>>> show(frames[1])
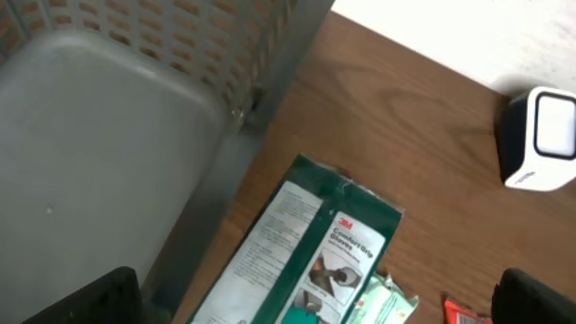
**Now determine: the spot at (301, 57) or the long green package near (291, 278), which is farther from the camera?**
the long green package near (291, 278)

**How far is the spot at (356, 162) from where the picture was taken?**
roughly 52.8 centimeters

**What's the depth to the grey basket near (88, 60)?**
roughly 46.0 centimeters

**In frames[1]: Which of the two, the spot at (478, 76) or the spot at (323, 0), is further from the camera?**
the spot at (478, 76)

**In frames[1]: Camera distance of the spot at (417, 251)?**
roughly 50.4 centimeters

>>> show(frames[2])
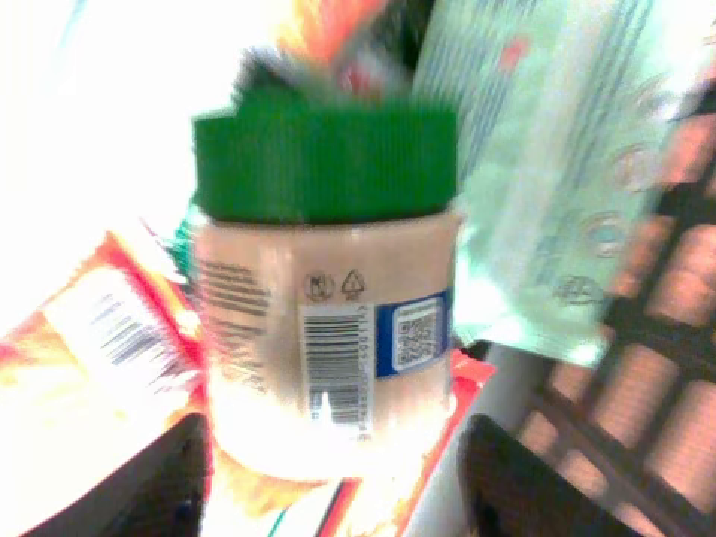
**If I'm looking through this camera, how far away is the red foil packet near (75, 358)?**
roughly 13.7 centimeters

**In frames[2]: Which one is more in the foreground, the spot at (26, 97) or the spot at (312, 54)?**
the spot at (312, 54)

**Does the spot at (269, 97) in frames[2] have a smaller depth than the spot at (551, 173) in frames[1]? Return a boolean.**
true

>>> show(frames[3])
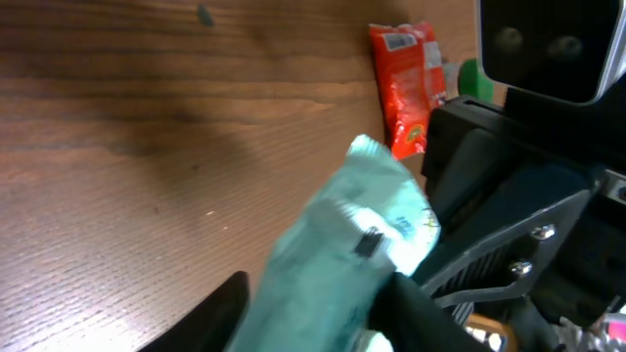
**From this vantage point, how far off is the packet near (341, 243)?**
roughly 8.1 centimeters

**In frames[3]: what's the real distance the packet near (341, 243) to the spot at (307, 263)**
roughly 1.0 centimeters

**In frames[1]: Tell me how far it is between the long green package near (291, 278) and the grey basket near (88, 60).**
roughly 31.2 centimeters

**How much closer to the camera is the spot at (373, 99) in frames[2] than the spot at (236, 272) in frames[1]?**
28.4 centimeters

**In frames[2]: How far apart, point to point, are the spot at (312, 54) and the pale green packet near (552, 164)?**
roughly 7.5 centimeters

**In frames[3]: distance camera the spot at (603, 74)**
roughly 9.5 centimeters

